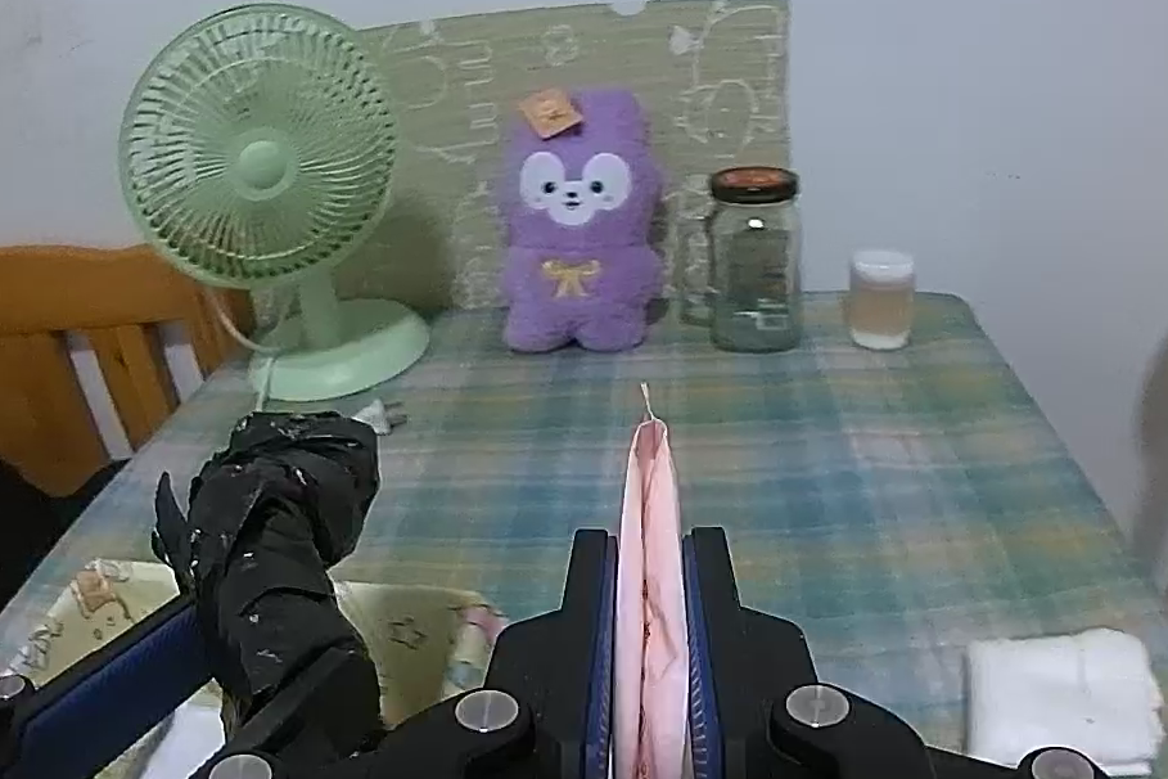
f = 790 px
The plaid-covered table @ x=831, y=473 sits 498 mm from the camera.
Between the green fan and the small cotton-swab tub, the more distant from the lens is the small cotton-swab tub.
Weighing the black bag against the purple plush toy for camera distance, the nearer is the black bag.
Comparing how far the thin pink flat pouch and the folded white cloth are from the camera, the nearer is the thin pink flat pouch.
